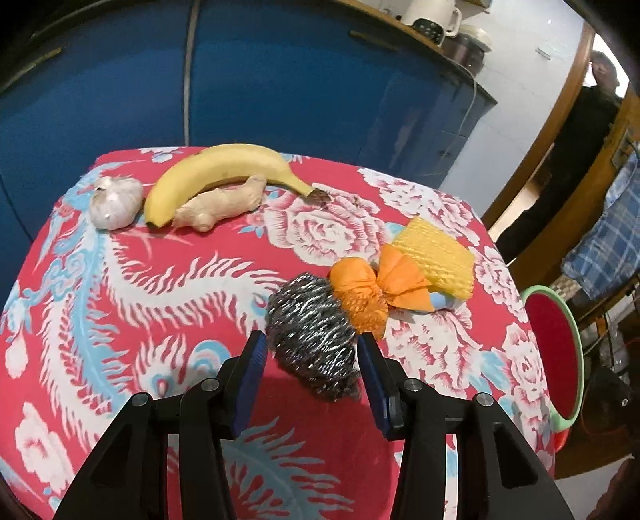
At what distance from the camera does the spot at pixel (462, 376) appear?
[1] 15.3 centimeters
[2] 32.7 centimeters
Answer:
[1]
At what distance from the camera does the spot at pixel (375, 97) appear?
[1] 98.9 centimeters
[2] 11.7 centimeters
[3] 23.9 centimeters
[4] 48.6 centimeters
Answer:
[4]
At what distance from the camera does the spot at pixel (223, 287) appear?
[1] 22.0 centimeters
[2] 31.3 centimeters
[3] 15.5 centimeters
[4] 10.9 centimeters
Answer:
[3]
